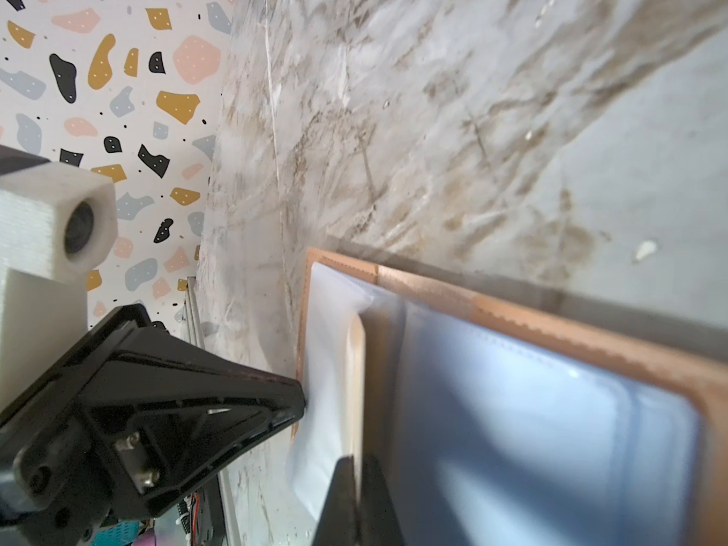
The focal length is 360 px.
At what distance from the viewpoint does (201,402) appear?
13.8 centimetres

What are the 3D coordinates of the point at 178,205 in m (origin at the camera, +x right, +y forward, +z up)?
(-0.292, 0.559, 0.099)

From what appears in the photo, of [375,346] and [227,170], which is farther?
[227,170]

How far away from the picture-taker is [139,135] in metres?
0.504

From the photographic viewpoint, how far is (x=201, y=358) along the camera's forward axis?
0.144 metres

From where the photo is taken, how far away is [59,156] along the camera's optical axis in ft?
1.562

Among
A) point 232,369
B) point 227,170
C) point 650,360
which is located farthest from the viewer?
point 227,170

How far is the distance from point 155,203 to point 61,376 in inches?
19.18

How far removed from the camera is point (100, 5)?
43.4 centimetres

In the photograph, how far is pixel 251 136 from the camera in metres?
0.318

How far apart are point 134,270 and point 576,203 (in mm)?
645

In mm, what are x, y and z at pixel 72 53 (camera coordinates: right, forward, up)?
(-364, 440, 255)

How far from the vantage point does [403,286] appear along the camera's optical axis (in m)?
0.119

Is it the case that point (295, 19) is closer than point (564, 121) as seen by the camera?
No

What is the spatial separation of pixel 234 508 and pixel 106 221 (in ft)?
0.784

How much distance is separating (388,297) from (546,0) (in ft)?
0.277

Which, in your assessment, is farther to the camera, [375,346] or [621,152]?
[375,346]

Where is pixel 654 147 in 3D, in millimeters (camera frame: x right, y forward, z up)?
(53, 66, 21)

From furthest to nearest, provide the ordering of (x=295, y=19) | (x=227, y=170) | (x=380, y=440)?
1. (x=227, y=170)
2. (x=295, y=19)
3. (x=380, y=440)

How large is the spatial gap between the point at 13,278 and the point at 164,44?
19.36 inches

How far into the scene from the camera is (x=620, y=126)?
71 mm

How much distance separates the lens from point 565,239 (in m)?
0.079

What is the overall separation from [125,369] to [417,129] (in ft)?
0.435
